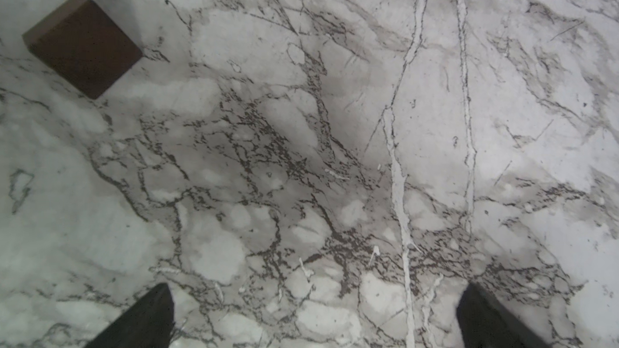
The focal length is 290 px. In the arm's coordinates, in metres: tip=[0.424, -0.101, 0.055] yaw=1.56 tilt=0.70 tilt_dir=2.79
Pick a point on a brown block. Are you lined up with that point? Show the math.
Brown block: at (76, 39)
Where the gripper would land if lowered straight down: (284, 266)
Gap right in the picture: about -0.090 m
Gap up in the picture: about 0.090 m
Picture right, in the arm's axes = (cos(yaw), sin(yaw)) = (cos(1.56), sin(1.56)) = (0.011, 1.000)
Picture up, in the arm's axes = (-sin(yaw), cos(yaw)) = (-1.000, 0.011)
Move = gap right * picture right + gap up * picture up = -0.090 * (0.011, 1.000) + 0.090 * (-1.000, 0.011) = (-0.091, -0.089) m
Goal = tip + move = (0.424, -0.101) + (-0.091, -0.089) = (0.333, -0.190) m
Length of the move = sqrt((-0.091)^2 + (-0.089)^2) = 0.127 m
Lined up (within 0.02 m)? 0.127 >= 0.02, so no
